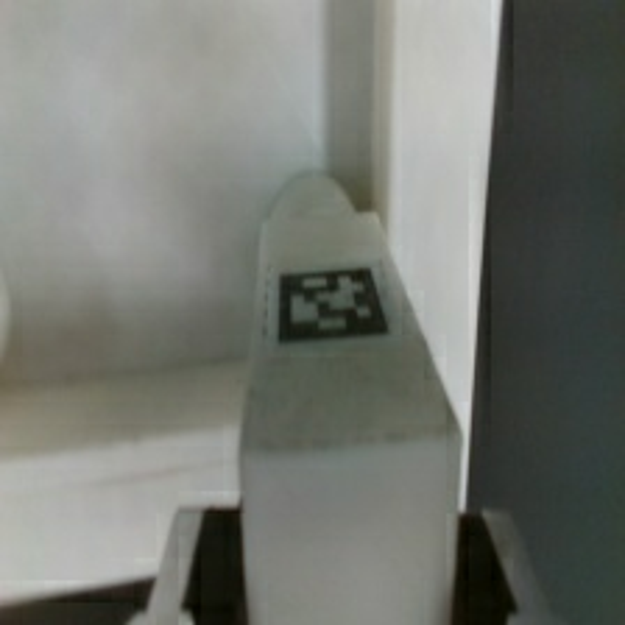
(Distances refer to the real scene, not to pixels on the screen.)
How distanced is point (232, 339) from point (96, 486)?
0.049m

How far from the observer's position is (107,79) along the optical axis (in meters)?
0.133

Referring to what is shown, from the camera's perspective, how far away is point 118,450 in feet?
0.435

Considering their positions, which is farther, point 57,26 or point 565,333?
point 565,333

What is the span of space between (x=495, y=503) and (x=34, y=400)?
0.560ft

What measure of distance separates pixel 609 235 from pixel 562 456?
0.052 m

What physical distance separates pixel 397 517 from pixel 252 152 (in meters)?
0.095

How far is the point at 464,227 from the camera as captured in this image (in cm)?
12.5

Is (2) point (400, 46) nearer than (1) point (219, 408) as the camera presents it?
Yes

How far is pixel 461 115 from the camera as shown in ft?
0.388

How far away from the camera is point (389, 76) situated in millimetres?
120

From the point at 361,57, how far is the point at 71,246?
99mm

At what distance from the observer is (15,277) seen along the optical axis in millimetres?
144

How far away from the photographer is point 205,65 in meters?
0.134

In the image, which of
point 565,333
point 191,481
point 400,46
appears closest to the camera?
point 400,46

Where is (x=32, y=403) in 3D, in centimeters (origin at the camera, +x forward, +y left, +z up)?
(14.5, 9.4, -1.8)

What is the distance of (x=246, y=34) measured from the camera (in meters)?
0.133

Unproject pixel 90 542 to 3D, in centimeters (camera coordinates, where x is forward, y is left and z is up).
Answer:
(13.8, 7.1, -4.1)

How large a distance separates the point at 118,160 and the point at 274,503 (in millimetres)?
104

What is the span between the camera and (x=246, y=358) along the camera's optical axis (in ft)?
0.510

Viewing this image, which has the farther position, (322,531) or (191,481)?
(191,481)

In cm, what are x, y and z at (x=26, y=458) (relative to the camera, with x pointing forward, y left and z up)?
(13.1, 8.6, -2.5)

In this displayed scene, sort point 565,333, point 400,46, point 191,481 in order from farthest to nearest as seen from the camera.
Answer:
point 565,333, point 191,481, point 400,46
